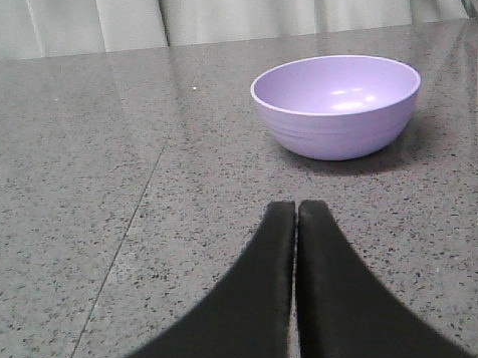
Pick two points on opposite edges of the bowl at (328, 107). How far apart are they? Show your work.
True span ≈ 11.4 cm
Edges: (258, 107), (414, 107)
Apparent span = 414 − 258 = 156 px
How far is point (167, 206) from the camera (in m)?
0.358
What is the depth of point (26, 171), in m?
0.425
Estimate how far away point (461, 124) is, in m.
0.437
